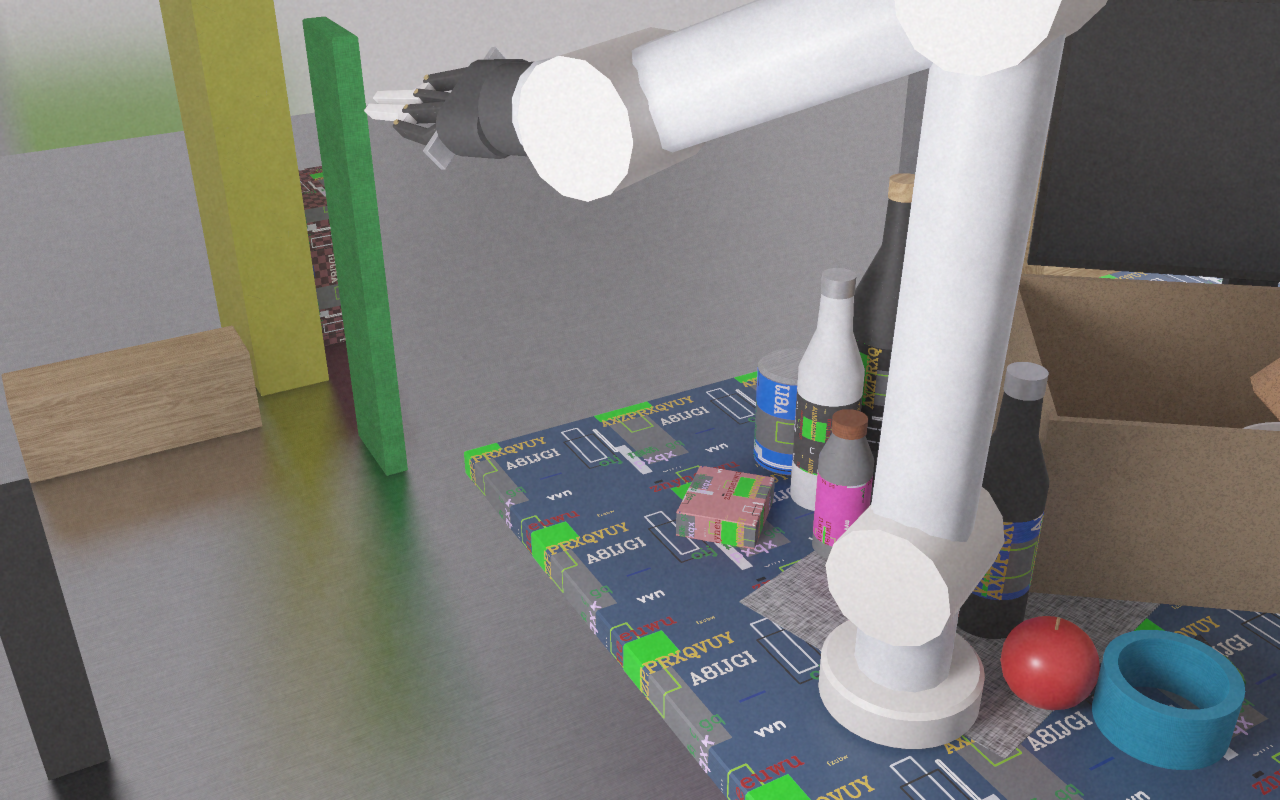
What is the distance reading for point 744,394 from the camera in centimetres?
135.2

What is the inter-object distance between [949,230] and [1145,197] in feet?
2.658

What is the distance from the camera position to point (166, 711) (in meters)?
2.016

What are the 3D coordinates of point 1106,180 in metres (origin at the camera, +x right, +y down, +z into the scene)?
(0.540, -0.254, 1.400)

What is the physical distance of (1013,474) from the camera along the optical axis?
0.917 m

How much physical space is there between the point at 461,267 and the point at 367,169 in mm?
1352

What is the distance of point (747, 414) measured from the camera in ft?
4.307

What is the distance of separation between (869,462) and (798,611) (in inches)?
5.58

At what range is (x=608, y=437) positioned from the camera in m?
1.272

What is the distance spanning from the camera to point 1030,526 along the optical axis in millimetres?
935

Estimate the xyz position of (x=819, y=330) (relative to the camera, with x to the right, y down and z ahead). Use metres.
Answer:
(0.161, -0.062, 1.083)

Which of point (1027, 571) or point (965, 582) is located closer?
point (965, 582)

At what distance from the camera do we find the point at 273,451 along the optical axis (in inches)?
107.98

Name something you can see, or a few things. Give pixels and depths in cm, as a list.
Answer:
- bottle (1016,502): 92.1 cm

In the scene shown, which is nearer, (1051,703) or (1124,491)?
(1051,703)

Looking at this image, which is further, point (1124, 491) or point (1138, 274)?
point (1138, 274)

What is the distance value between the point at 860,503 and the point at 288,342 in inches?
85.42

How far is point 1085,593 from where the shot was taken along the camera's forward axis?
1.032m
